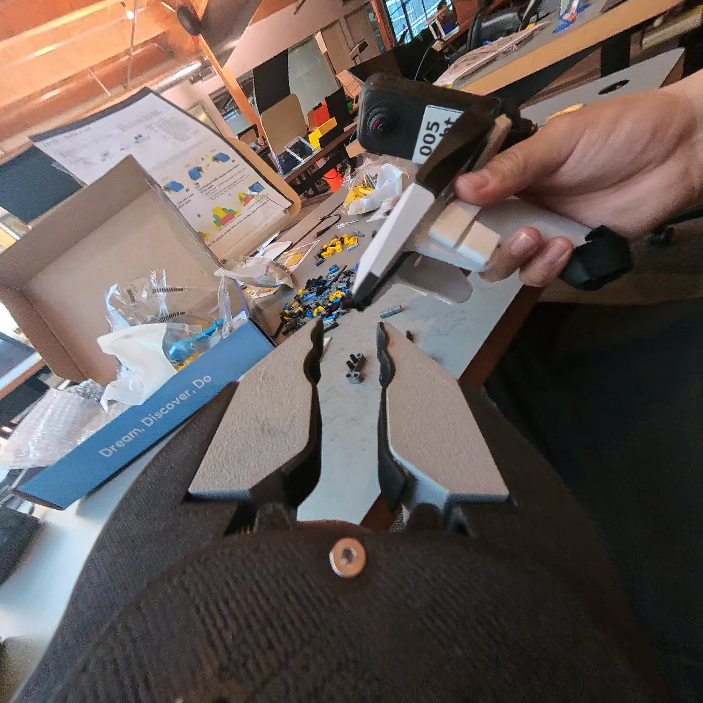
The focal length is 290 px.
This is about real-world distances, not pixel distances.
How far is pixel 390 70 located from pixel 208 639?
1.33 m

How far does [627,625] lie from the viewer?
46mm

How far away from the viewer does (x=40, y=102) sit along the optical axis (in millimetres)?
4377

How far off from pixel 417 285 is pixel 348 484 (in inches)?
5.41

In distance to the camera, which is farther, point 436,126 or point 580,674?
point 436,126

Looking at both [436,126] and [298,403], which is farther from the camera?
[436,126]

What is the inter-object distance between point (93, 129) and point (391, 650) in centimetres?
96.5

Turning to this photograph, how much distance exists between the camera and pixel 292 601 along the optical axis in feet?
0.15

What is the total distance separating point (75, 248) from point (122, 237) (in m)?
0.08

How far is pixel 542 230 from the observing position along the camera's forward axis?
17.4 cm

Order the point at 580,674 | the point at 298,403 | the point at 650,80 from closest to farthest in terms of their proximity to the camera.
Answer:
the point at 580,674 → the point at 298,403 → the point at 650,80

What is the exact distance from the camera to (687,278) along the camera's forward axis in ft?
2.92

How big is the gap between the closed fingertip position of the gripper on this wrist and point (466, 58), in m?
0.86

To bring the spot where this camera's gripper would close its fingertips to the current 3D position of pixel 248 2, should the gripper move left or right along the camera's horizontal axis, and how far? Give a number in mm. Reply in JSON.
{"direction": "left", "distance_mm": 1534}

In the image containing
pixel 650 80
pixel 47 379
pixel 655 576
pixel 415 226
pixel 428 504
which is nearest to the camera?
pixel 428 504

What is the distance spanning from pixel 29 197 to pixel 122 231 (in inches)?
46.49

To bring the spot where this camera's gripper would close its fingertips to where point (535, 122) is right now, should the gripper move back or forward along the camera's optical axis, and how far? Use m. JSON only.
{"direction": "forward", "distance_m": 0.338}

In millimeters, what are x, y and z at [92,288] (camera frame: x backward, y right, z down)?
(-528, -463, -113)

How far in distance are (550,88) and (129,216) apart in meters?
2.10

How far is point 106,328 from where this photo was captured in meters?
0.53

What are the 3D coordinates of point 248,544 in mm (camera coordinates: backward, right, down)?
(-51, -18, 34)

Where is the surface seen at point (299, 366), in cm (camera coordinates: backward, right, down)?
(-10.1, -1.8, 0.5)

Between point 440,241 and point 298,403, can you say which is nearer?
point 298,403

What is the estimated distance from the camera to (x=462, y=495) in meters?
0.06

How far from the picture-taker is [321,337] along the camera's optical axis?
124mm

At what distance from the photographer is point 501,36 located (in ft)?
2.41

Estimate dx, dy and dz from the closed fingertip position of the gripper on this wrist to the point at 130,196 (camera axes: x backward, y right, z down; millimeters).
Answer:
(-371, -392, -261)
